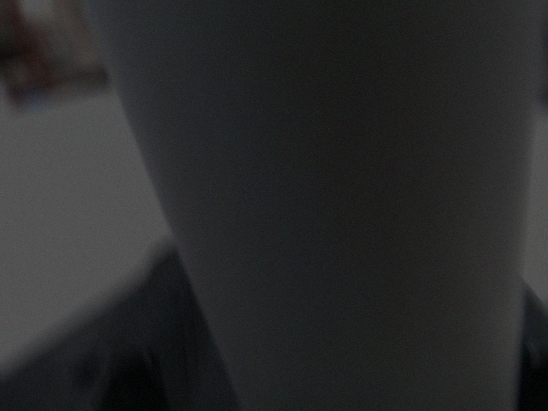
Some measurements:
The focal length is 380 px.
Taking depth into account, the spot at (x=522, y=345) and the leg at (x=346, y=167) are 5 cm apart.
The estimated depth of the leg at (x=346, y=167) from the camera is 4 cm.
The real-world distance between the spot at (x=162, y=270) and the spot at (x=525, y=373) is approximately 7 cm.
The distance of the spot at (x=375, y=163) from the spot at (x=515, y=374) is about 5 cm.
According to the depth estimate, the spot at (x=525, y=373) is 6 cm from the camera.
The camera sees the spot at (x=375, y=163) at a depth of 4 cm.
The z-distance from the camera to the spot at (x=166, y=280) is 7 cm.
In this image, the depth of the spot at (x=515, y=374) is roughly 6 cm.
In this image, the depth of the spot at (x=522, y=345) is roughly 6 cm.
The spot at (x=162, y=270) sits 7 cm from the camera.
